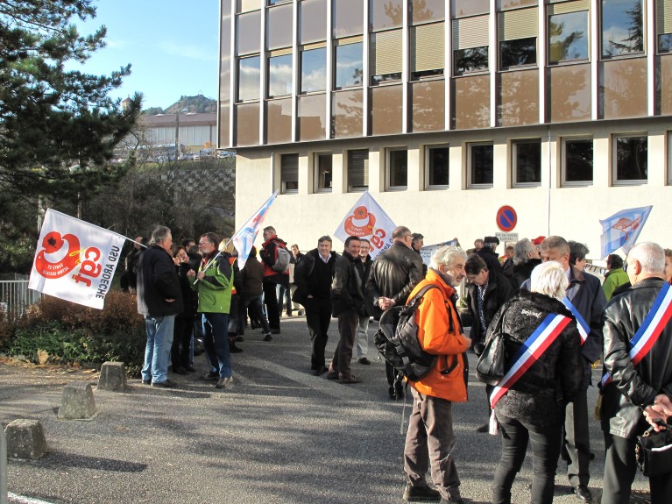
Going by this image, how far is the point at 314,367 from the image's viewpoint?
33.5 feet

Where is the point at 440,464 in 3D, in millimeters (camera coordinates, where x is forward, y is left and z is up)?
(5264, -746, -1519)

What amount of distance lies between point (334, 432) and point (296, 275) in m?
3.06

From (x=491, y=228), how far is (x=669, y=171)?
5.29 m

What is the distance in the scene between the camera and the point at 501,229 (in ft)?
56.3

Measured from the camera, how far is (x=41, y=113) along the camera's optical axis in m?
13.2

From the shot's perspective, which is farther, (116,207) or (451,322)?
(116,207)

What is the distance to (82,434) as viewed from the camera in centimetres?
714

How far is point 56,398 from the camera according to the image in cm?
868

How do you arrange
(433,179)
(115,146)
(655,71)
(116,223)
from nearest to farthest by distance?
(115,146) < (655,71) < (433,179) < (116,223)

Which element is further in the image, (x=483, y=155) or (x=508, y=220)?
(x=483, y=155)

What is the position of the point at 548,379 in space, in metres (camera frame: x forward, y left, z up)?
(4.62, -1.33, -0.80)

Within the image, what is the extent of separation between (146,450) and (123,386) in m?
2.38

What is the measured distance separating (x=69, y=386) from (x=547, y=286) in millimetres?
5273

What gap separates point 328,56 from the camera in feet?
85.1

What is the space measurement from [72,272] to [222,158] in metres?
47.3

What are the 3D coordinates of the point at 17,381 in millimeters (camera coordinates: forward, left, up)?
(9627, 4233, -1721)

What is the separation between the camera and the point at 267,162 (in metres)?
27.8

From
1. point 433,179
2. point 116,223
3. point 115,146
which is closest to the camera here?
point 115,146

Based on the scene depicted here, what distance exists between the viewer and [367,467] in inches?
249

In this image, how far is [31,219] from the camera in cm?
1527

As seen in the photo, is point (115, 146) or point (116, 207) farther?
point (116, 207)

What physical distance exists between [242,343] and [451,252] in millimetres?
7795
